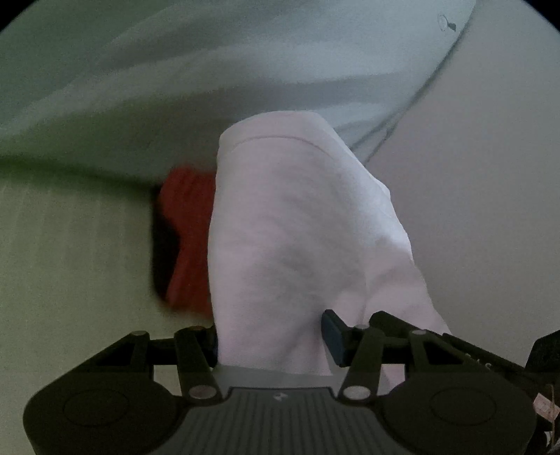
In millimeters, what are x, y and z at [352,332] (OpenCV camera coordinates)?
(31, 36, 107)

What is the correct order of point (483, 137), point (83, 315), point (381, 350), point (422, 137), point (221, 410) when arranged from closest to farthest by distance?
point (221, 410) < point (381, 350) < point (83, 315) < point (483, 137) < point (422, 137)

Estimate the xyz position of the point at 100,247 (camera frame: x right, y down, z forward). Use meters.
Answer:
(-0.201, -0.004, 0.241)

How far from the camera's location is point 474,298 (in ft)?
0.828

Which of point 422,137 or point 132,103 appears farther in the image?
point 422,137

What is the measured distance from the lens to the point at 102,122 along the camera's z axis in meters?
0.252

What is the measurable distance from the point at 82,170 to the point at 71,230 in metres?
0.106

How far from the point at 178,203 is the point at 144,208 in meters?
0.065

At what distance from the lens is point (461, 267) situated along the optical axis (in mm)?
268

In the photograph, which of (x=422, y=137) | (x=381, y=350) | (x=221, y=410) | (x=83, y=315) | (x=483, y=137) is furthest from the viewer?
(x=422, y=137)

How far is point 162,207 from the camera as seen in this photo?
29.1 cm

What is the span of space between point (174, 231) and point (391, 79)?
34.9cm

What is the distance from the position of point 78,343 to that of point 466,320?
0.423 meters

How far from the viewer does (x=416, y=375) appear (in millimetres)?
61

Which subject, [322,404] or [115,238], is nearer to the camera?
[322,404]

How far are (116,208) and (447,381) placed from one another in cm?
35.6

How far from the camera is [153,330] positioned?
0.769 feet

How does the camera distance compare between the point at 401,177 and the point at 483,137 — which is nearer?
the point at 483,137

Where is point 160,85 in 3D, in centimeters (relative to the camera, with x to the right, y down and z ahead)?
(-14.4, -19.9, 24.3)

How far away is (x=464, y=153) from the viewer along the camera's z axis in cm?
26.0

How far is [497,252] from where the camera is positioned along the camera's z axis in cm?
23.4

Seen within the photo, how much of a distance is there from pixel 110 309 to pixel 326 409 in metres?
0.243

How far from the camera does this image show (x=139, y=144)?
295 millimetres
